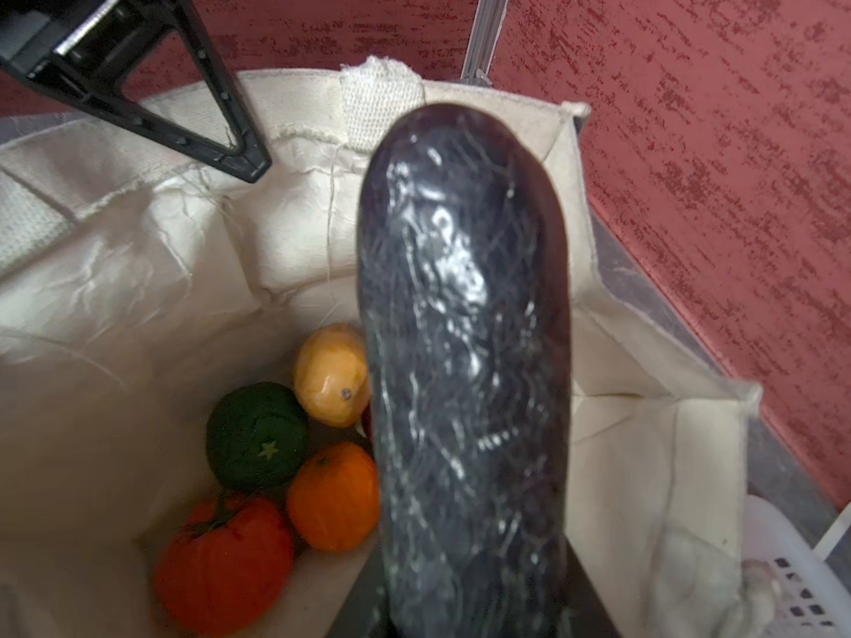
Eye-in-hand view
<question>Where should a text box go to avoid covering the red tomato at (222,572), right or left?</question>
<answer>right</answer>
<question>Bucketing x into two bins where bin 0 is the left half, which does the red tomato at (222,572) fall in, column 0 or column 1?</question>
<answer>column 0</answer>
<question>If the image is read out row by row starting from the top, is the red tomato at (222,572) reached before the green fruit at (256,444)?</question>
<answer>no</answer>
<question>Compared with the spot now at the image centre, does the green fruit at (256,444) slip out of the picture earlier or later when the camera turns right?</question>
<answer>earlier</answer>
